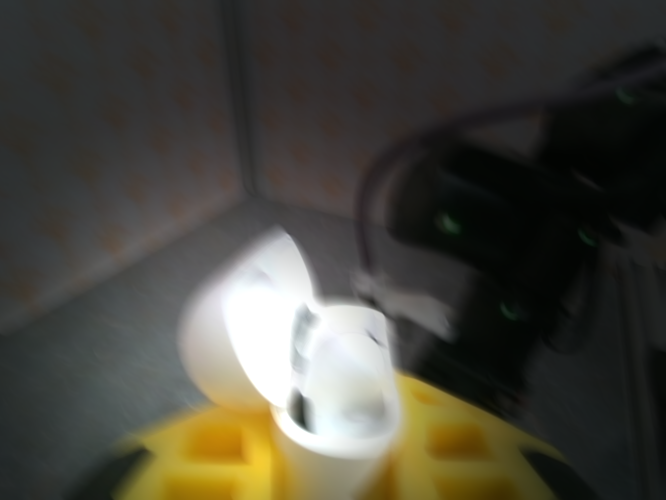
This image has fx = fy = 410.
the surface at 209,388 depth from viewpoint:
6.0cm
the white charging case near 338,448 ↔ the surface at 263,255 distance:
4.0cm
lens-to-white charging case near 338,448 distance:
5.8cm
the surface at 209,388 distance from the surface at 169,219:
76.5cm
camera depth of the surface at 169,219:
76.7cm
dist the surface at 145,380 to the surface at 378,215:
52.6cm
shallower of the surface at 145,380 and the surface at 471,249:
the surface at 471,249
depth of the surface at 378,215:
82.4cm
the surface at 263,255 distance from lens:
8.4cm
